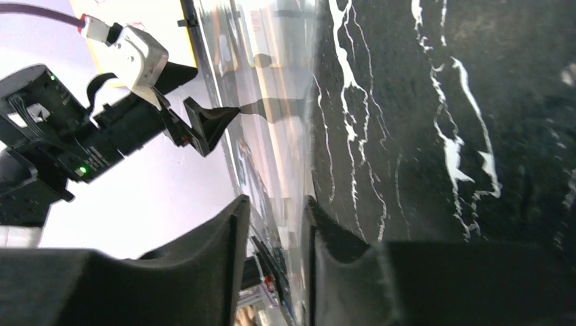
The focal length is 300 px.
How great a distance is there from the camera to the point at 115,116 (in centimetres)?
32.1

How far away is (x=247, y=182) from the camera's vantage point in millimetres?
528

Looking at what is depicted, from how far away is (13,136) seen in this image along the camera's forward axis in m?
0.27

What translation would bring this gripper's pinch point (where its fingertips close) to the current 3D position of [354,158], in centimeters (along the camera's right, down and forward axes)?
(4.4, -2.2, 1.4)

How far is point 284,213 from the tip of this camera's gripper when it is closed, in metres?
0.20

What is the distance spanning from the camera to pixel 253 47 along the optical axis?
0.926 feet

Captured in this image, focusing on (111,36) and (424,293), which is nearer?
(424,293)

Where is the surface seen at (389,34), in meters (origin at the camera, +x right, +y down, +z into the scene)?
(0.039, -0.051, 0.114)

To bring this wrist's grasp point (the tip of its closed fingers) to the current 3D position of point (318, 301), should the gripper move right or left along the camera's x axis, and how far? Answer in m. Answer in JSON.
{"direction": "right", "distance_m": 0.017}

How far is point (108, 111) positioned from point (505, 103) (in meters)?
0.35

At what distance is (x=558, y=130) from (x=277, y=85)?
0.20m

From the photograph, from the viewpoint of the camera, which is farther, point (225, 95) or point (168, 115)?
point (225, 95)

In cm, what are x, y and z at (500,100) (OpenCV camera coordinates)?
(5.9, -1.8, 8.1)

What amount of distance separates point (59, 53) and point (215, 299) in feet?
2.87

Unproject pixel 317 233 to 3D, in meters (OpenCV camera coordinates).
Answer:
(0.009, 0.021, 0.093)

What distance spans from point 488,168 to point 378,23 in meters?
0.07

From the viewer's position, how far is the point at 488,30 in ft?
0.26

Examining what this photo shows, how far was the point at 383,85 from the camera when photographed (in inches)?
4.91

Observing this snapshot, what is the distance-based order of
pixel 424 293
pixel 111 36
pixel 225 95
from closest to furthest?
pixel 424 293
pixel 111 36
pixel 225 95

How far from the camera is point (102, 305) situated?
0.132 ft

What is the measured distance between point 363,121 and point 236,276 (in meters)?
0.09

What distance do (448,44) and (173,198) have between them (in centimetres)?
86.2

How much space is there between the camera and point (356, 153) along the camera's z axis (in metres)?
0.16

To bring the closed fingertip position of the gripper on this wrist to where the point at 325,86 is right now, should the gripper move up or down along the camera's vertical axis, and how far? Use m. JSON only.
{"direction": "up", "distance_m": 0.064}

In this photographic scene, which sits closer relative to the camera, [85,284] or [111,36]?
[85,284]

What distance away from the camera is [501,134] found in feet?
0.27

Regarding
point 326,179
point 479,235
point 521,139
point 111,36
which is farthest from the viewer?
point 111,36
